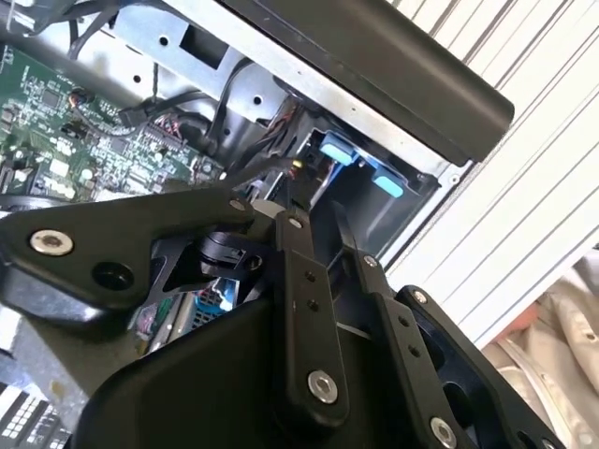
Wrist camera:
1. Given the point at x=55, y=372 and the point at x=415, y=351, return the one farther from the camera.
the point at x=415, y=351
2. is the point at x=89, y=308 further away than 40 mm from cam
yes
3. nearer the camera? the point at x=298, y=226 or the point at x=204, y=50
the point at x=298, y=226
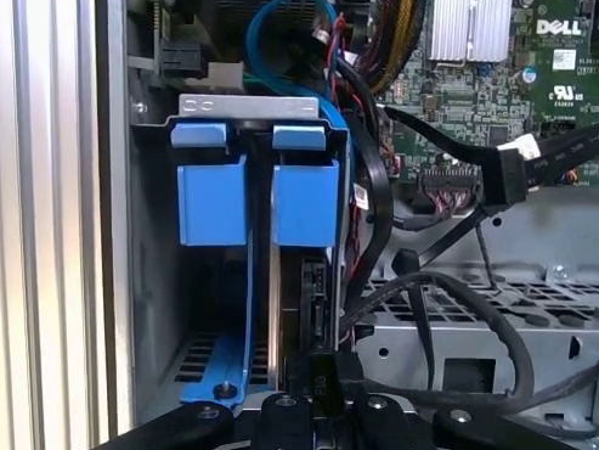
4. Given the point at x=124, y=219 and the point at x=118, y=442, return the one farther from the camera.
the point at x=124, y=219
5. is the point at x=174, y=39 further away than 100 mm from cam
yes
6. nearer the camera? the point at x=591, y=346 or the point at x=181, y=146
the point at x=181, y=146
